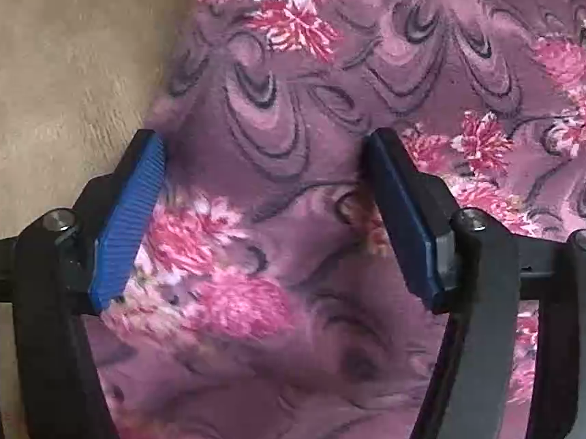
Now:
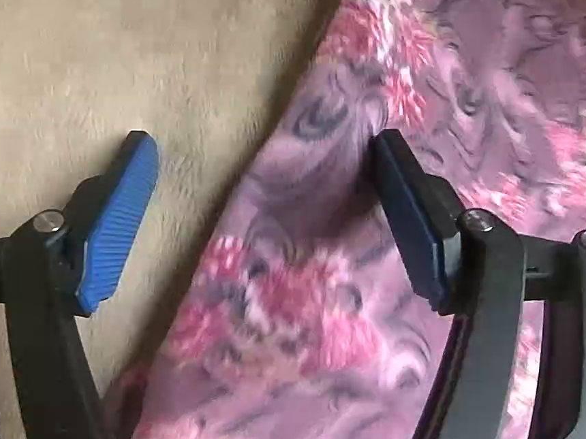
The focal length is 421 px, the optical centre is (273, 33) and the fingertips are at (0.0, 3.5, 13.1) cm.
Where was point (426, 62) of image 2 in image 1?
out of view
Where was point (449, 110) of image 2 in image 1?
[369, 42]
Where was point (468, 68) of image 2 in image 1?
out of view
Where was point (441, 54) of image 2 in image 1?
out of view
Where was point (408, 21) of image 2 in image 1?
out of view
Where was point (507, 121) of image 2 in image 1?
[469, 45]
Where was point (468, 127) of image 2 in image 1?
[403, 60]
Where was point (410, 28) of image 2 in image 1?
out of view
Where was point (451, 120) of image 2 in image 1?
[370, 54]
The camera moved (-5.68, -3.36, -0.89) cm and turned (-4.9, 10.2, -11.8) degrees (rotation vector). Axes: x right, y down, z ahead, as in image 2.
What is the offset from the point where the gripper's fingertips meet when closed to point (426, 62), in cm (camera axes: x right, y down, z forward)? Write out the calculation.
Match in image 1: out of view, so can't triangulate
Estimated depth ≈ 14.0 cm
Right of the camera ≈ 5.3 cm
Down from the camera ≈ 1.0 cm
Offset = (right, down, depth) − fingertips = (5.3, 1.0, 14.0) − (0.0, 3.5, 13.1) = (5.3, -2.5, 0.9) cm
Between the fingers? no
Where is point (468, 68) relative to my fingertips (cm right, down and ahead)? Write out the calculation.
Match in image 1: out of view, so can't triangulate
Estimated depth ≈ 15.2 cm
Right of the camera ≈ 7.6 cm
Down from the camera ≈ 1.4 cm
Offset = (right, down, depth) − fingertips = (7.6, 1.4, 15.2) − (0.0, 3.5, 13.1) = (7.6, -2.1, 2.1) cm
Between the fingers? no
